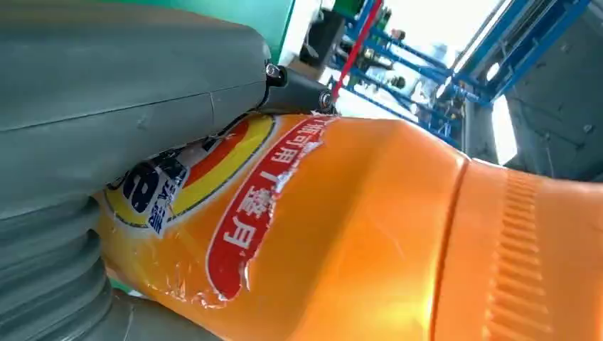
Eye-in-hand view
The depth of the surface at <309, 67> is 1062 mm.
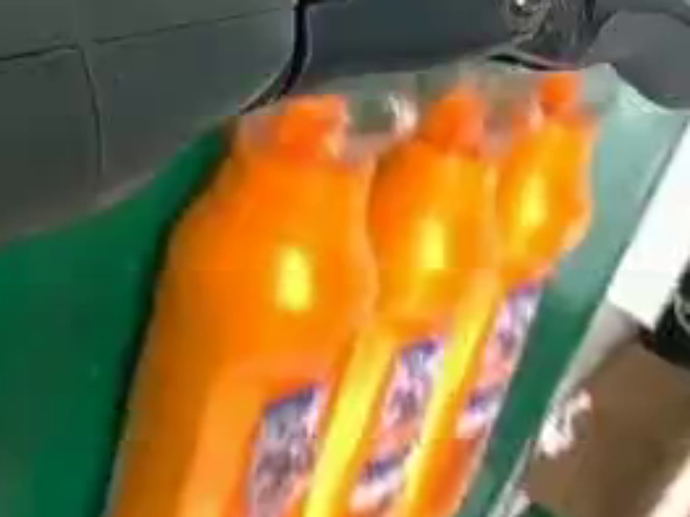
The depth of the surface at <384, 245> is 453 mm.
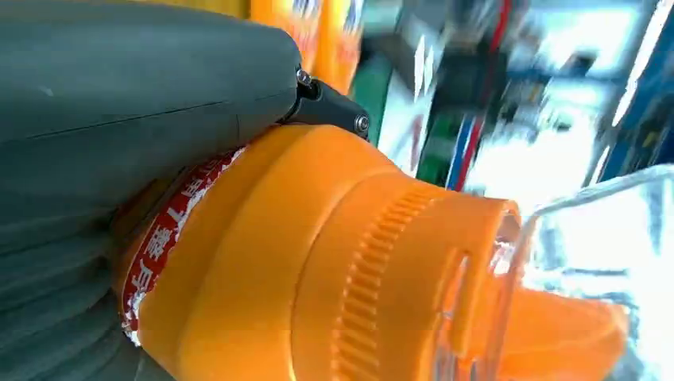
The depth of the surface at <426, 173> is 2261 mm.
